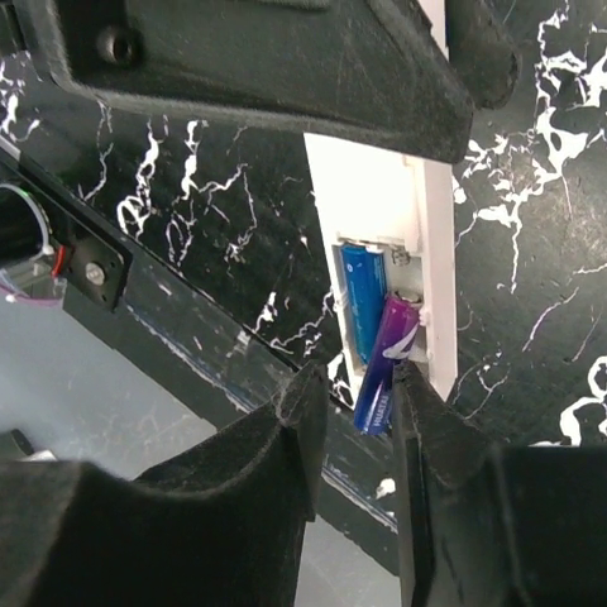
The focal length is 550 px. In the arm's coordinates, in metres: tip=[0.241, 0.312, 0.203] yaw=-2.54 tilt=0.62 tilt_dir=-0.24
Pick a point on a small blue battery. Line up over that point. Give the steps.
Small blue battery: pixel (363, 264)
Going straight down, the gripper lands at: (361, 369)
Gap right in the image ~ 0.002 m
Gap up in the image ~ 0.030 m
Image right, in the arm's axes = (cos(yaw), sin(yaw)) = (cos(-2.54), sin(-2.54)) = (-0.824, -0.566)
Image up, in the arm's axes = (-sin(yaw), cos(yaw)) = (0.566, -0.824)
Move = gap right * image right + gap up * image up = 0.002 * (-0.824, -0.566) + 0.030 * (0.566, -0.824) = (0.015, -0.026) m
Goal = tip + move = (0.241, 0.312) + (0.015, -0.026) = (0.256, 0.286) m
Distance to move = sqrt(0.015**2 + (-0.026)**2) = 0.030 m
Already lined up (within 0.02 m)? 0.030 >= 0.02, so no
